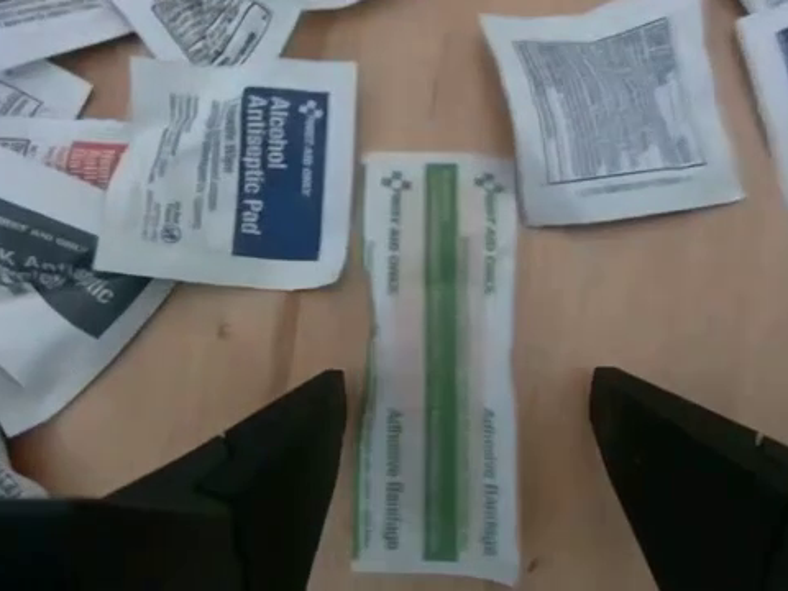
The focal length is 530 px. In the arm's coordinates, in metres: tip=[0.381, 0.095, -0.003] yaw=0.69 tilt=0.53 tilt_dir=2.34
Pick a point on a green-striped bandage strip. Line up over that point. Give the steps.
Green-striped bandage strip: at (437, 361)
Going straight down, the gripper lands at: (466, 387)
Error right in the image ≈ -0.006 m
Error up in the image ≈ 0.005 m
Image right, in the arm's axes = (cos(yaw), sin(yaw)) = (cos(0.69), sin(0.69)) = (0.771, 0.637)
Image up, in the arm's axes = (-sin(yaw), cos(yaw)) = (-0.637, 0.771)
Move = error right × image right + error up × image up = -0.006 × (0.771, 0.637) + 0.005 × (-0.637, 0.771) = (-0.008, 0.000) m
Target = tip + move = (0.381, 0.095) + (-0.008, 0.000) = (0.373, 0.095) m
Length of the move = √((-0.008)² + 0.000²) = 0.008 m
Already lined up (within 0.02 m)? 0.008 < 0.02, so yes
